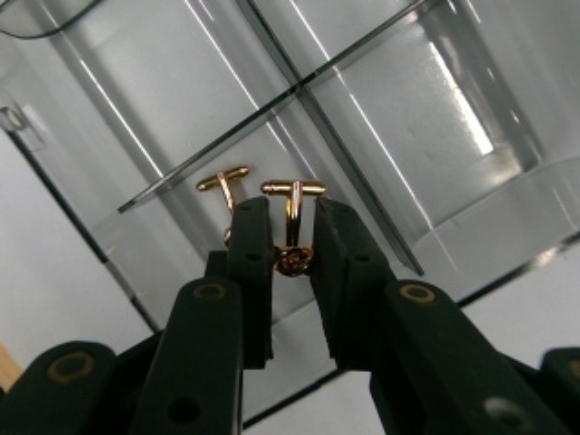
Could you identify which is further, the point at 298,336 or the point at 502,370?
the point at 298,336

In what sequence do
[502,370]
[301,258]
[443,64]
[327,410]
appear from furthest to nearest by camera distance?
[327,410]
[443,64]
[301,258]
[502,370]

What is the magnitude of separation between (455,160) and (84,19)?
12.3 cm

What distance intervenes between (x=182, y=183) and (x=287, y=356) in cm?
7.1

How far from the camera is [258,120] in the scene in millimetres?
123

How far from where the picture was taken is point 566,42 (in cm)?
12.3

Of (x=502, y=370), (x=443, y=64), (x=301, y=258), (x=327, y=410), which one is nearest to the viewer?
(x=502, y=370)

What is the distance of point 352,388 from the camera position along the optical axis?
0.143m

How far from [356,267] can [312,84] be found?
6.9 cm

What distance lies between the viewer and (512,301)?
139 millimetres

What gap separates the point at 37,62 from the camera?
0.384 feet

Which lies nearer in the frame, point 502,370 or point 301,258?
point 502,370

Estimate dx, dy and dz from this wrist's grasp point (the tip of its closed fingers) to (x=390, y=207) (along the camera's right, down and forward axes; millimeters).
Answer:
(33, -10, 18)

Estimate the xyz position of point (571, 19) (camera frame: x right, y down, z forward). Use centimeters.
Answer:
(8.2, -5.8, 12.2)

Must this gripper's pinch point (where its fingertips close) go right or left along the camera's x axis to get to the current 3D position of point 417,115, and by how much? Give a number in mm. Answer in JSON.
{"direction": "right", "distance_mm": 40}

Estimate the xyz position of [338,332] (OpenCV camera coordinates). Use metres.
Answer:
(0.009, 0.023, 0.079)

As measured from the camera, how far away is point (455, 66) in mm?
123

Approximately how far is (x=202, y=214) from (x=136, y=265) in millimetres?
29

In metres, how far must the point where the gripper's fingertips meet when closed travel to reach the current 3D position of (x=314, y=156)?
0.030

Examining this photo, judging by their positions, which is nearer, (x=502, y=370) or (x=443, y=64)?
(x=502, y=370)

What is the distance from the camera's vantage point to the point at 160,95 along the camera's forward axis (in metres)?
0.120

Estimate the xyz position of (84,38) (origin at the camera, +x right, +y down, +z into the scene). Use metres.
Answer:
(-0.064, -0.055, 0.116)

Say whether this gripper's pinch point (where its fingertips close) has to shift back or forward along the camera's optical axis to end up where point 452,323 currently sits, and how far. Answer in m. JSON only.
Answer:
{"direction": "back", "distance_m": 0.048}

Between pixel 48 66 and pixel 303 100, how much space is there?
0.081m

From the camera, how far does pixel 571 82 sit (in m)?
0.126

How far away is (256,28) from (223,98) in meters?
0.023

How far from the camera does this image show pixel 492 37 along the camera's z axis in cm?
12.1
